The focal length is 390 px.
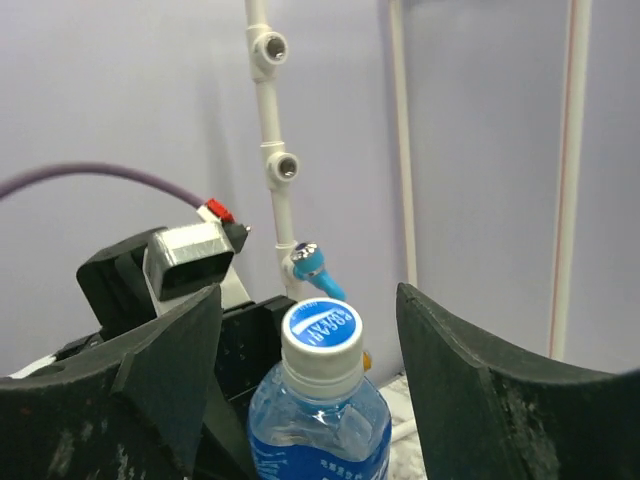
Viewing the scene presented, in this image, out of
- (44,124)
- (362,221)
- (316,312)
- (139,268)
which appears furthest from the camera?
(362,221)

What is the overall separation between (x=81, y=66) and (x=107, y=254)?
430 mm

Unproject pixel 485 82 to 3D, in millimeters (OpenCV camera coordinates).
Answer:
(287, -283, 687)

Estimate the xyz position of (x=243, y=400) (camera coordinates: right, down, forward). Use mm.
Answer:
(-50, 98, 243)

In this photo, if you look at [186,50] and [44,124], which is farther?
[186,50]

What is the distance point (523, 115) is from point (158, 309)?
650mm

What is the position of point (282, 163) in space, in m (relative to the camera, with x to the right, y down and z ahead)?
(-0.054, -0.107, 0.527)

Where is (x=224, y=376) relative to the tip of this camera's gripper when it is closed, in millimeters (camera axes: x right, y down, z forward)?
(-54, 61, 88)

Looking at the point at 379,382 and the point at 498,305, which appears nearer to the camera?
the point at 498,305

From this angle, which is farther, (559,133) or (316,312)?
(559,133)

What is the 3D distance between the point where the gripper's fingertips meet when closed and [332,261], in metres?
0.71

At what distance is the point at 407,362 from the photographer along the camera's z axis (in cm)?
12.5

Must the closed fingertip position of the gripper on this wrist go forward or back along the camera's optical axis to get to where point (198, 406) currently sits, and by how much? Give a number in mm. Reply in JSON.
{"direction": "back", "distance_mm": 29}

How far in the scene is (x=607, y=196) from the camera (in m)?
0.58

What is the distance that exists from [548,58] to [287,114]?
43.8 centimetres

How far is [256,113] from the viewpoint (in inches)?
27.80

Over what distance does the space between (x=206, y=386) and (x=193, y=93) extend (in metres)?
0.62

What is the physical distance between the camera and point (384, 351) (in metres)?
1.01

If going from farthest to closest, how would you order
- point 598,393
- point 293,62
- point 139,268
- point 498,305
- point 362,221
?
point 362,221, point 498,305, point 293,62, point 139,268, point 598,393

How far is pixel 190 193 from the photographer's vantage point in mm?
673

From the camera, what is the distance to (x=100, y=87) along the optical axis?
22.76 inches

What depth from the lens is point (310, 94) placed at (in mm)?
753

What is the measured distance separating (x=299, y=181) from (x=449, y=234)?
344 millimetres

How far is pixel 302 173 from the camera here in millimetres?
778

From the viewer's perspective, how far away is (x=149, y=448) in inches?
3.45

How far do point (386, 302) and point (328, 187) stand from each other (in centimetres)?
34.3

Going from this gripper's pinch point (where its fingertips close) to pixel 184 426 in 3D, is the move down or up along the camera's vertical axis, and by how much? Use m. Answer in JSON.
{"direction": "down", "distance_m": 0.032}
